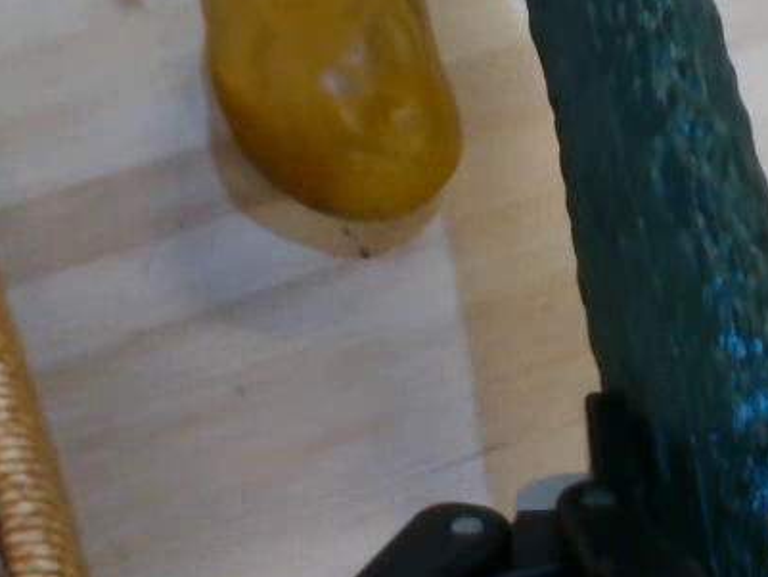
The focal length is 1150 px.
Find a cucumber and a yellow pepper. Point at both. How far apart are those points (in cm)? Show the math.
Cucumber: pixel (671, 183), depth ≈ 16.9 cm
Yellow pepper: pixel (330, 50), depth ≈ 28.2 cm
Difference across the image ≈ 7.9 cm
Depth difference = 28.2 - 16.9 = 11.3 cm
Straight-line distance = sqrt(difference across the image^2 + depth difference^2) = sqrt(7.9^2 + 11.3^2) = 13.8 cm
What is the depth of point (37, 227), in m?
0.322
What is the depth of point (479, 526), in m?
0.133
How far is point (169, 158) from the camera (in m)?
0.329
